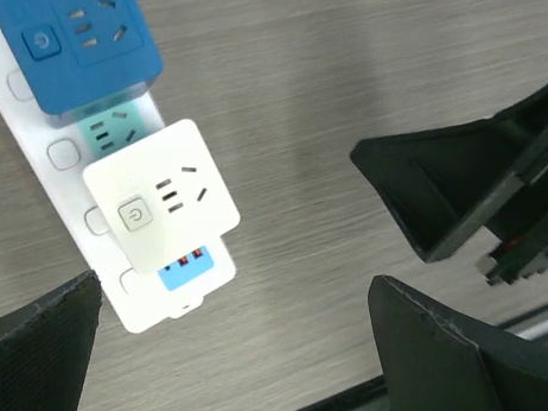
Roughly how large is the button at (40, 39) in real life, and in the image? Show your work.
True size: about 1.3 cm
Edges: (34, 26), (48, 56)
Size in pixels = sqrt((48 - 34)^2 + (56 - 26)^2) = 33 px
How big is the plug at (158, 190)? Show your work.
True size: about 5.8 cm
Edges: (135, 143), (190, 252)
Size in pixels = sqrt((190 - 135)^2 + (252 - 143)^2) = 122 px
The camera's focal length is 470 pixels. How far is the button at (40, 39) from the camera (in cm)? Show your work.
Depth = focal length * true size / size in pixels = 470 * 1.3 / 33 = 18.5 cm
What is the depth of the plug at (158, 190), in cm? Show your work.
Depth = focal length * true size / size in pixels = 470 * 5.8 / 122 = 22.3 cm
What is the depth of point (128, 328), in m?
0.28
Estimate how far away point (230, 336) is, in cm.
33.5
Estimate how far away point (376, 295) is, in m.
0.14
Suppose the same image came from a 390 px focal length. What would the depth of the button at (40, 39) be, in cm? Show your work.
Depth = focal length * true size / size in pixels = 390 * 1.3 / 33 = 15.4 cm
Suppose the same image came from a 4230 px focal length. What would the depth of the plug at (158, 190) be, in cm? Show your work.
Depth = focal length * true size / size in pixels = 4230 * 5.8 / 122 = 201.1 cm
